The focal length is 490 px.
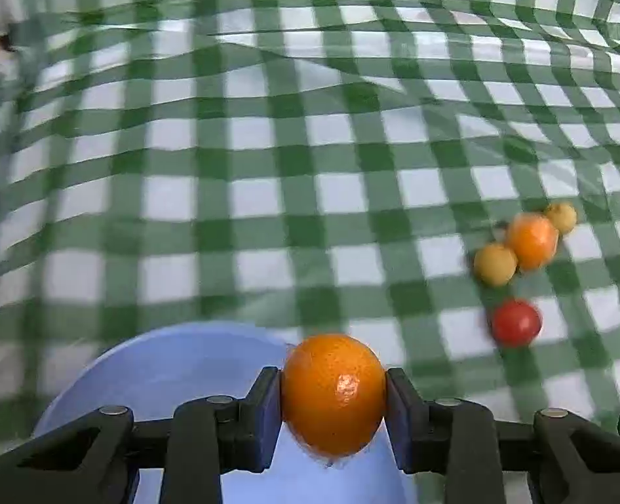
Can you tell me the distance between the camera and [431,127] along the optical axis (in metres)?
0.370

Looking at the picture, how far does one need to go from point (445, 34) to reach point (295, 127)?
19.6 centimetres

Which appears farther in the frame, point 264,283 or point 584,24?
point 584,24

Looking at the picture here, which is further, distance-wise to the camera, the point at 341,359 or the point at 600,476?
the point at 341,359

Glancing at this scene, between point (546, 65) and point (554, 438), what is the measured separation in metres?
0.473

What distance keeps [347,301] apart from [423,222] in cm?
8.4

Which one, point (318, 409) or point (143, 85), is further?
point (143, 85)

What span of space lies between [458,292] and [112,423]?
0.258 metres

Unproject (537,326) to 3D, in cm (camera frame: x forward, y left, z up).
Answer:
(27.8, -14.1, -4.6)

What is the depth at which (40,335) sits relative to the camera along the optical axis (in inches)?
9.80

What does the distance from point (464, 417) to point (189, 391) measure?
189 millimetres

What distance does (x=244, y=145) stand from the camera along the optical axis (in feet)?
1.154

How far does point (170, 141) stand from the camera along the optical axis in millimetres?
340

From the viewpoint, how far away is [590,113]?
415 mm

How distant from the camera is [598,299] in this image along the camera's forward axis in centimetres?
30.9

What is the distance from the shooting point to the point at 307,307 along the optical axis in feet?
0.965

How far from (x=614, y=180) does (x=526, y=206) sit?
10.7 cm

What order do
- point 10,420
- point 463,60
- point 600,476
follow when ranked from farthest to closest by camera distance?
point 463,60 → point 10,420 → point 600,476

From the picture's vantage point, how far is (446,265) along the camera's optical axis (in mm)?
318

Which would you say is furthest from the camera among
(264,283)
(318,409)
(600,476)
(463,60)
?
(463,60)

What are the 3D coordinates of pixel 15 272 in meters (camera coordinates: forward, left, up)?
(0.268, 0.187, -0.012)

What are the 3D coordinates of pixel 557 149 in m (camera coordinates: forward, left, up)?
(0.373, -0.211, 0.089)

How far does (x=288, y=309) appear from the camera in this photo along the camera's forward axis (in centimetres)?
29.2
